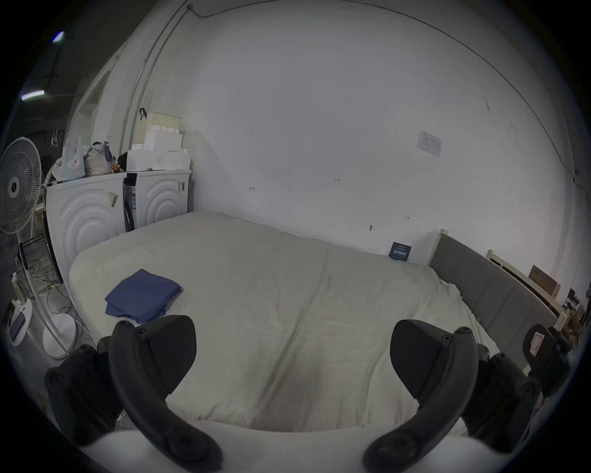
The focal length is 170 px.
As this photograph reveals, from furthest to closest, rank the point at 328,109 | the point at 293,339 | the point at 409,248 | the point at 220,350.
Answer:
the point at 409,248 → the point at 328,109 → the point at 293,339 → the point at 220,350

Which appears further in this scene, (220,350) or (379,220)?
(379,220)

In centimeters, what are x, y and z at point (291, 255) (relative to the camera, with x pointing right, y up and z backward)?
(-2.4, -9.8, -91.0)

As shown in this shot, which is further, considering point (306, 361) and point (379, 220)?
point (379, 220)

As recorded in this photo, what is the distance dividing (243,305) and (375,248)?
1.12 m

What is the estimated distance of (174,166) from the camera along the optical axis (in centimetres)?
111.1

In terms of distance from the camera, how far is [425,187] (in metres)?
1.08

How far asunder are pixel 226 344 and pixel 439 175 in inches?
64.94

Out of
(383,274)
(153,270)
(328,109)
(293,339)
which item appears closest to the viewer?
(293,339)

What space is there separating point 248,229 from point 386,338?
1.01 metres

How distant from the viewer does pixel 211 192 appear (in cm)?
142.5

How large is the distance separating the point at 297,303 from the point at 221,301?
0.830ft

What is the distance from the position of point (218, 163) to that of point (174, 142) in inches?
16.93

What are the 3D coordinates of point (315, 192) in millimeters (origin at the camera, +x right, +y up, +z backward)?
(142, 334, -1258)

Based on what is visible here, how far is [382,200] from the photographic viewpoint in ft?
3.86

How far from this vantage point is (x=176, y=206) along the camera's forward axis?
4.045 ft

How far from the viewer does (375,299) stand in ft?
2.16

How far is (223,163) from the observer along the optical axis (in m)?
1.32

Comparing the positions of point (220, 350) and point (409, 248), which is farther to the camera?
point (409, 248)

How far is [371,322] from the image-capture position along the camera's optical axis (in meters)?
0.53

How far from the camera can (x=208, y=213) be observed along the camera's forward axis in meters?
1.29

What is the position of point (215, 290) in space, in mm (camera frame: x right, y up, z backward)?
(-273, -183, -535)

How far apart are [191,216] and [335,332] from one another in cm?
121.7
